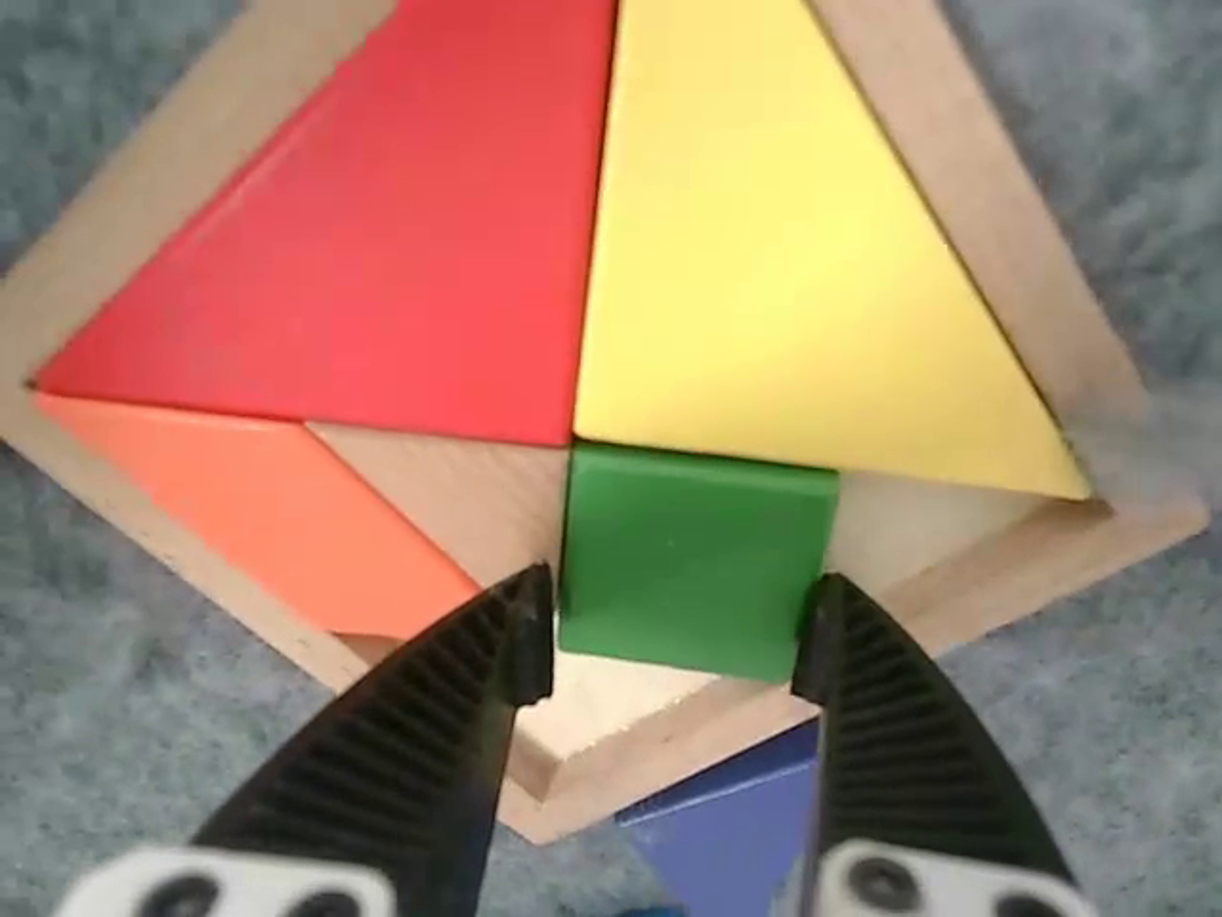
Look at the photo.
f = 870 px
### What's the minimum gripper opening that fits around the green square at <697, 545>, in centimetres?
The green square at <697, 545>: about 3.5cm.

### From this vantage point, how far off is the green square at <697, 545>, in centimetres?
I'd say 11.8cm.

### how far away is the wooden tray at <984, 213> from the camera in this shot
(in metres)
I'd say 0.099m.

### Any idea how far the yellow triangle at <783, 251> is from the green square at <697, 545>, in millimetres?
Looks like 41mm.

